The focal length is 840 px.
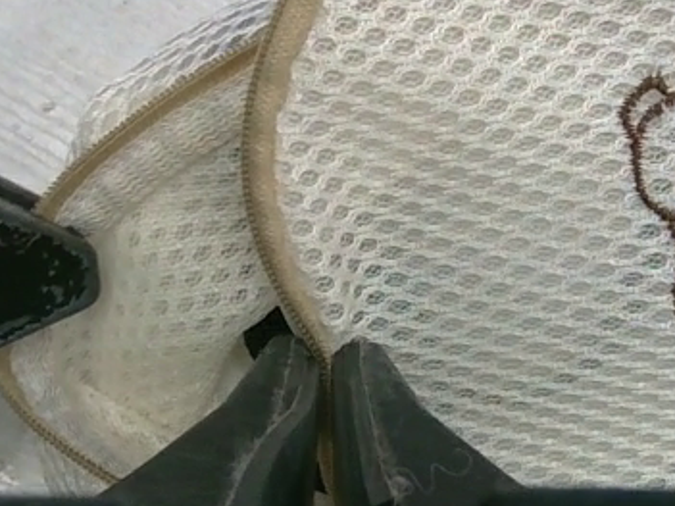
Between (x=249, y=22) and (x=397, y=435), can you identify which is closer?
(x=397, y=435)

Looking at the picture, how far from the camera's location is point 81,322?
0.154 m

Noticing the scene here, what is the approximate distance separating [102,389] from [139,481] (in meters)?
0.079

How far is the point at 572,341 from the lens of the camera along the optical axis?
0.474 feet

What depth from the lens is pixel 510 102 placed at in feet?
0.442

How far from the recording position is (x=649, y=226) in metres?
0.140

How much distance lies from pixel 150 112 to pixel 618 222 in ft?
0.266

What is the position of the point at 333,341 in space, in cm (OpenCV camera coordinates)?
(-0.1, 1.5, 14.1)

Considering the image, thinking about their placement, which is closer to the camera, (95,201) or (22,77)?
(95,201)

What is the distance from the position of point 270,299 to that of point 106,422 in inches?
1.60

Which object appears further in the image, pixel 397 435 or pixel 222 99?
pixel 222 99

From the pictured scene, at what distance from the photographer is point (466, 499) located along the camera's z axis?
0.255 ft

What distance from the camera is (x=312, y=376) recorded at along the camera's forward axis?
130 mm

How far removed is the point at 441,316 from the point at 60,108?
135 mm

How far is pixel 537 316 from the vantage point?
14.4cm

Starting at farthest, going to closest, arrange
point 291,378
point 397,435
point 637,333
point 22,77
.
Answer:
1. point 22,77
2. point 637,333
3. point 291,378
4. point 397,435

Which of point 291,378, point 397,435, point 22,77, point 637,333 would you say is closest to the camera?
point 397,435

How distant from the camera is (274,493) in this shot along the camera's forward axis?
0.288 feet

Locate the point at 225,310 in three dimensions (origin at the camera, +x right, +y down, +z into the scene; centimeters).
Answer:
(-2.0, 1.0, 14.9)

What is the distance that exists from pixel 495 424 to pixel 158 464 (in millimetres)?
76

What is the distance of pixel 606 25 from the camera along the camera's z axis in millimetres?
133

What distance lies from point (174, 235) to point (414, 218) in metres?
0.042

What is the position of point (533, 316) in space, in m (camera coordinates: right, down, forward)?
(0.034, 0.011, 0.144)
